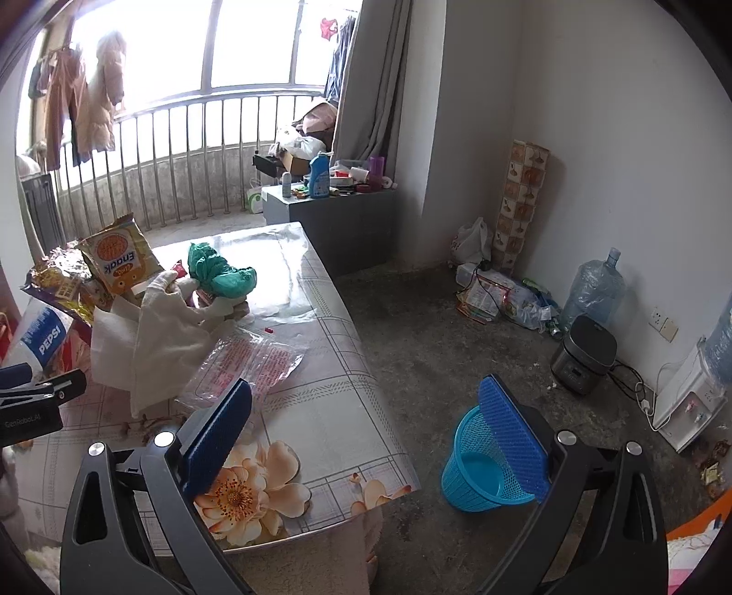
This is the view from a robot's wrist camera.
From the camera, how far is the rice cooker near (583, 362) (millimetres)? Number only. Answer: 746
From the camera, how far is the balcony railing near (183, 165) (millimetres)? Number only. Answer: 1753
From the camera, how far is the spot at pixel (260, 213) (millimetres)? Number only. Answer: 2158
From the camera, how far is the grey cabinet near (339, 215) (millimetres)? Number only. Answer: 1190
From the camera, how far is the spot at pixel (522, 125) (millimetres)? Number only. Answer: 1186
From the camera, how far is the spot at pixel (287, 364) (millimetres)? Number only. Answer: 284
